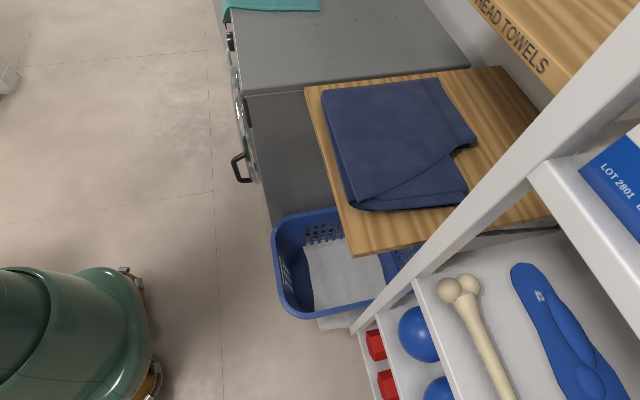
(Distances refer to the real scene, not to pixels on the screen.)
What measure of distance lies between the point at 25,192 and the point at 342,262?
1585 millimetres

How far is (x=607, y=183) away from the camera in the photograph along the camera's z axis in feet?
0.677

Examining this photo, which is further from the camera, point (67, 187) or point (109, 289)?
point (67, 187)

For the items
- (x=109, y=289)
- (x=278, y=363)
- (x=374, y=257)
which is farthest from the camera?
(x=374, y=257)

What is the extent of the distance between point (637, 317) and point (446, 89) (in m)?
0.603

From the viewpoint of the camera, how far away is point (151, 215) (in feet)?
4.675

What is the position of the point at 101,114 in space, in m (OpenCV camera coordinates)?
(-1.284, -0.502, 1.746)

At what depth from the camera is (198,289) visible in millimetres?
1258

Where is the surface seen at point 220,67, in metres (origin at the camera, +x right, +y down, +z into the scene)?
(-0.674, -0.897, 2.012)

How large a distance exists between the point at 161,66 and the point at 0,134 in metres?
0.948

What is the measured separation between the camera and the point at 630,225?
0.650ft

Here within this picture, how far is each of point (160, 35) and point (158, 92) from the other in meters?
0.630

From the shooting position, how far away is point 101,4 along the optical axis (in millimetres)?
2347

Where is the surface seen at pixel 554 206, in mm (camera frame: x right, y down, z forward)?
(180, 5, 229)

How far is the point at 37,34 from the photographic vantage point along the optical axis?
211.4cm

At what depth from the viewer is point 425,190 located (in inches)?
20.09

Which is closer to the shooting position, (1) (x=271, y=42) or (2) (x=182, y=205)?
(1) (x=271, y=42)

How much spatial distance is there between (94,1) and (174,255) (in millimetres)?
2394

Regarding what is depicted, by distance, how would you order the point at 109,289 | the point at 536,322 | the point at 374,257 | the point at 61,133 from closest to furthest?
the point at 536,322 → the point at 109,289 → the point at 374,257 → the point at 61,133

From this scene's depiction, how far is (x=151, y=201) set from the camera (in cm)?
146.6

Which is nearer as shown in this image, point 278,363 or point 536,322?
point 536,322

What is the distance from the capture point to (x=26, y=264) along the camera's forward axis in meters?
1.281

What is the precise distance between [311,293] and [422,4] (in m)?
1.103
